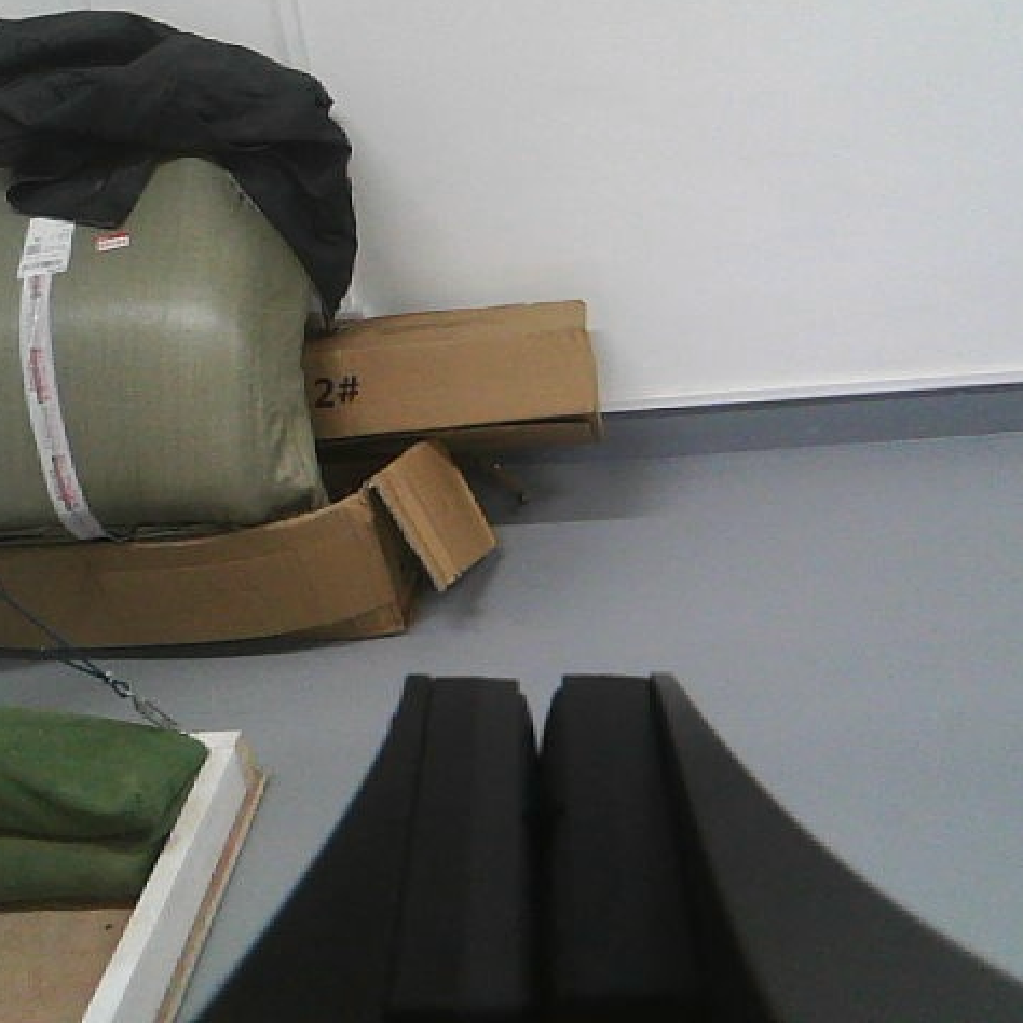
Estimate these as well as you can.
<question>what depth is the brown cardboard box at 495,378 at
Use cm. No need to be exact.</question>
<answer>177 cm or so.</answer>
